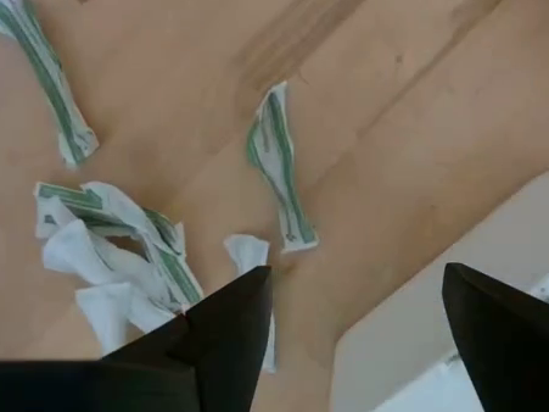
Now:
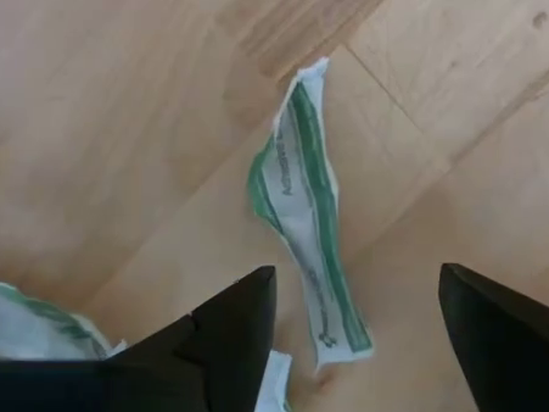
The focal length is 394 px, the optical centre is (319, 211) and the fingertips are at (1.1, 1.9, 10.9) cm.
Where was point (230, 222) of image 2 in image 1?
[236, 167]
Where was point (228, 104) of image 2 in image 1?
[234, 105]
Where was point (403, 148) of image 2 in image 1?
[331, 128]
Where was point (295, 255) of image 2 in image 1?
[271, 186]
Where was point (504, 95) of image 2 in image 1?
[383, 100]
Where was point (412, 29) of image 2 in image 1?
[331, 66]
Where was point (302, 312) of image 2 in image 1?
[276, 219]
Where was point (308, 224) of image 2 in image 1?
[278, 169]
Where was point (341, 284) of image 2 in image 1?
[296, 202]
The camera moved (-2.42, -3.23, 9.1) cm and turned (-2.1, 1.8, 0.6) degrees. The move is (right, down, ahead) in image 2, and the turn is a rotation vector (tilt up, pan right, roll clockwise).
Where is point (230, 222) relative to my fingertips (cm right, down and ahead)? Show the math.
Same point in image 1: (236, 167)
Lens distortion: small
Corrected for the turn = (236, 167) rotated by (2.1, -1.8, -0.6) degrees = (222, 153)
Parallax in y = 153 − 222 = -69 px
Pixels from centre = 153 − 211 = -58 px
Depth = (focal length × move down − pixels from centre × move ahead) ÷ parallax = (394 × (-3.23) − (-58) × 9.1) ÷ (-69) = (-1272.62 − (-527.8)) ÷ (-69) = -744.82 ÷ (-69) = 10.8 cm
Right of the camera = (x − centre x) × depth ÷ focal length = (230 − 319) × 10.8 ÷ 394 = -2.4 cm
Down from the camera = (y − centre y) × depth ÷ focal length = (222 − 211) × 10.8 ÷ 394 = 0.3 cm
From the fingertips = (right, down, depth) − fingertips = (-2.4, 0.3, 10.8) − (1.1, 1.9, 10.9) = (-3.5, -1.6, -0.1) cm
Would the fingertips close on that exact spot? maybe
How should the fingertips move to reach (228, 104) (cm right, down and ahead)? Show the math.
Same point in image 1: (234, 105)
Lens distortion: small
Corrected for the turn = (234, 105) rotated by (2.1, -1.8, -0.6) degrees = (219, 89)
Parallax in y = 89 − 104 = -15 px
Pixels from centre = 89 − 211 = -122 px
Depth = (focal length × move down − pixels from centre × move ahead) ÷ parallax = (394 × (-3.23) − (-122) × 9.1) ÷ (-15) = (-1272.62 − (-1110.2)) ÷ (-15) = -162.42 ÷ (-15) = 10.8 cm
Right of the camera = (x − centre x) × depth ÷ focal length = (228 − 319) × 10.8 ÷ 394 = -2.5 cm
Down from the camera = (y − centre y) × depth ÷ focal length = (104 − 211) × 10.8 ÷ 394 = -2.9 cm
From the fingertips = (right, down, depth) − fingertips = (-2.5, -2.9, 10.8) − (1.1, 1.9, 10.9) = (-3.6, -4.8, -0.1) cm
Would the fingertips close on that exact spot? no
